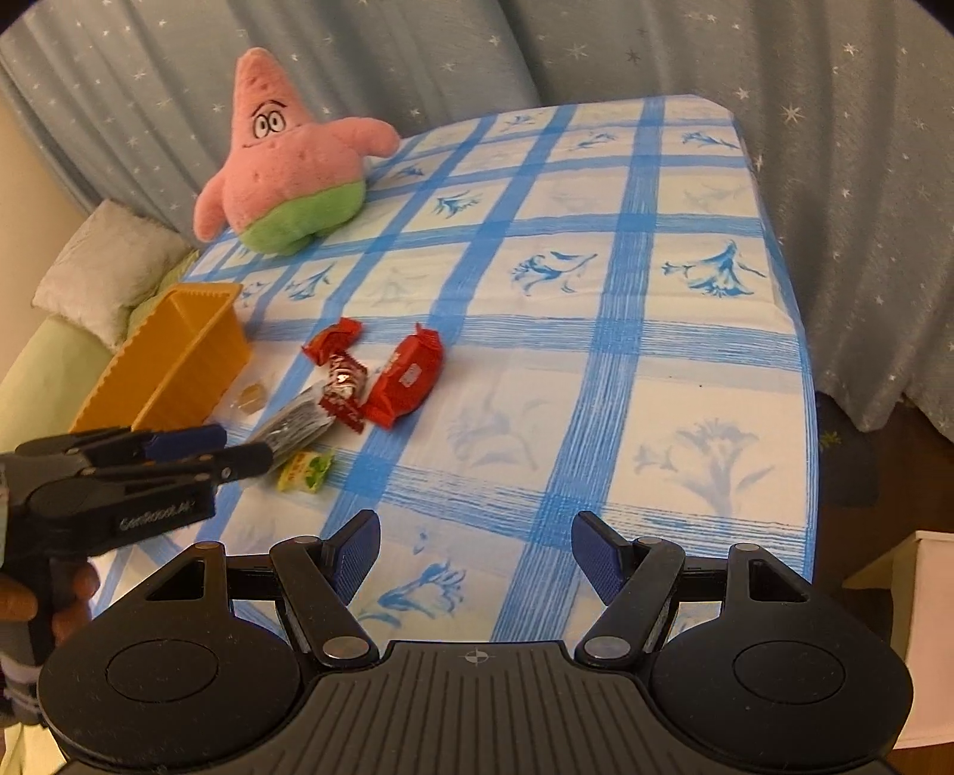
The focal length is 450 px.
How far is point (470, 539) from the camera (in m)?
0.20
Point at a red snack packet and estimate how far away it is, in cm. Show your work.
Location: (412, 369)
Endpoints: (378, 425), (436, 331)
Size in pixels = √((436 − 378)² + (425 − 331)²) = 110 px
Real size ≈ 6.4 cm
Depth = focal length × real size / size in pixels = 450 × 6.4 / 110 = 26.2 cm
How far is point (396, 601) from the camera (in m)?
0.20
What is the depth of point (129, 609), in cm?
5.3
